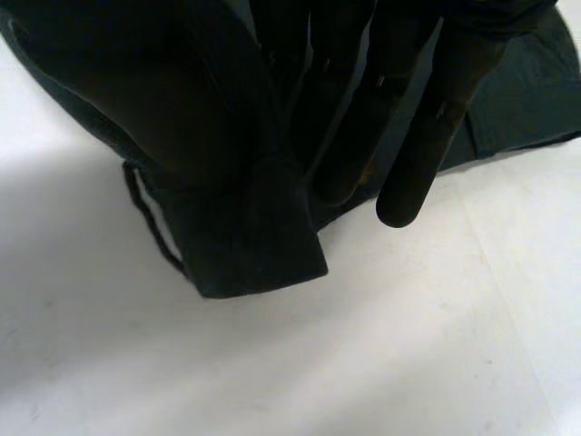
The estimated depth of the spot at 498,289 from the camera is 8.8 in.
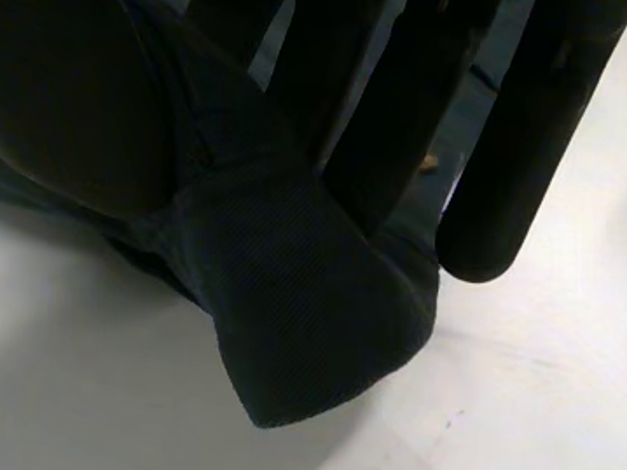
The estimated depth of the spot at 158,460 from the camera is 5.7 in.
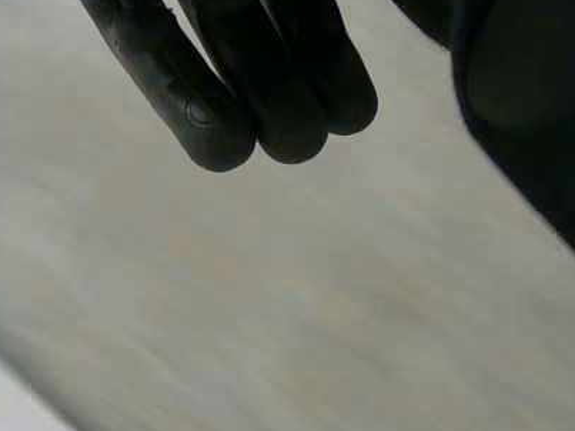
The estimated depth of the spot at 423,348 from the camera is 18.2 in.
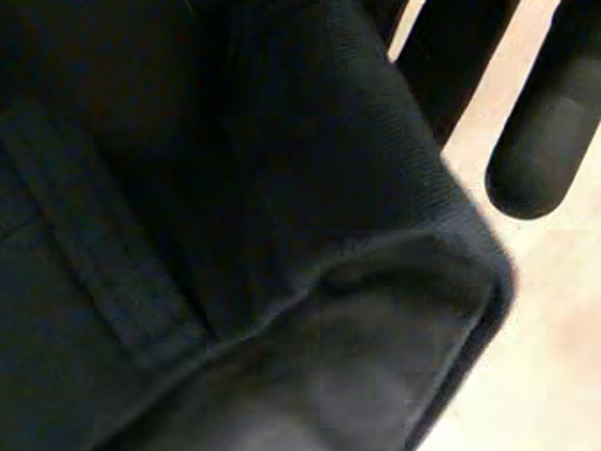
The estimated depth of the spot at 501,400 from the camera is 22.0 in.
